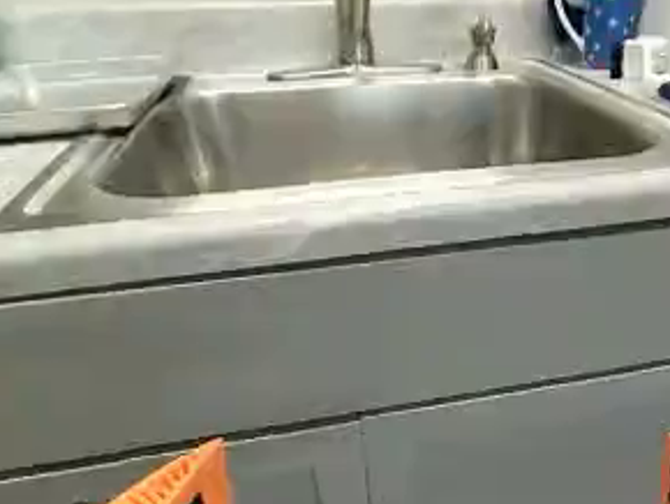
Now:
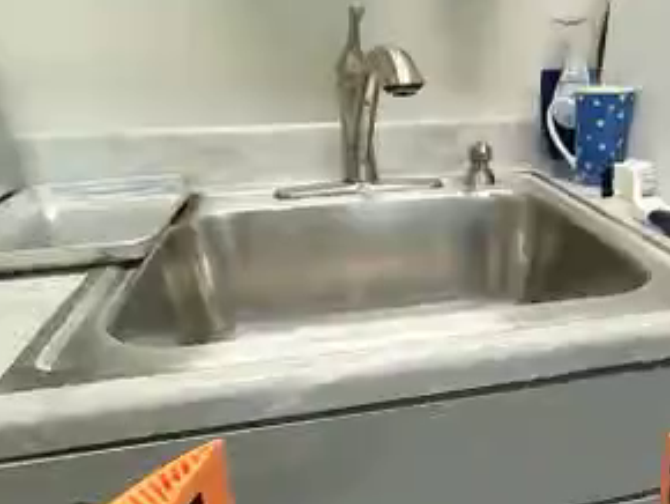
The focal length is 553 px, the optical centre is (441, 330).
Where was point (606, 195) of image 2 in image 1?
[615, 76]
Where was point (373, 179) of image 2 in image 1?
[369, 60]
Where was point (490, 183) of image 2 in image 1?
[493, 69]
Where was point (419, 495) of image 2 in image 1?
[421, 358]
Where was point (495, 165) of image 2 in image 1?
[498, 49]
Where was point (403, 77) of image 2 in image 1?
out of view
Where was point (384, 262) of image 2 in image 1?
[383, 150]
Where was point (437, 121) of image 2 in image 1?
out of view
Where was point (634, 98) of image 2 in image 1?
out of view
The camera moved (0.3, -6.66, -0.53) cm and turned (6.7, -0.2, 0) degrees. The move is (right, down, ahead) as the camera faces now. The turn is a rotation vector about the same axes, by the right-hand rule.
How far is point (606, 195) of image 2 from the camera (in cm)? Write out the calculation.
In image 1: (615, 76)
Lens distortion: small
Without the rotation = (615, 76) rotated by (-6.7, 0.2, 0) degrees = (609, 150)
Parallax in y = 150 - 195 = -45 px
Pixels from centre = 150 - 330 = -180 px
Depth = (focal length · move down - pixels from centre · move ahead) / parallax = (553 · (-6.66) - (-180) · (-0.53)) / (-45) = (-3682.98 - 95.4) / (-45) = -3778.38 / (-45) = 84.0 cm
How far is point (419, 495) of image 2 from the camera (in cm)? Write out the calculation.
In image 1: (421, 358)
Lens distortion: small
Without the rotation = (421, 358) rotated by (-6.7, 0.2, 0) degrees = (423, 424)
Parallax in y = 424 - 495 = -71 px
Pixels from centre = 424 - 330 = 94 px
Depth = (focal length · move down - pixels from centre · move ahead) / parallax = (553 · (-6.66) - 94 · (-0.53)) / (-71) = (-3682.98 - (-49.82)) / (-71) = -3633.16 / (-71) = 51.2 cm
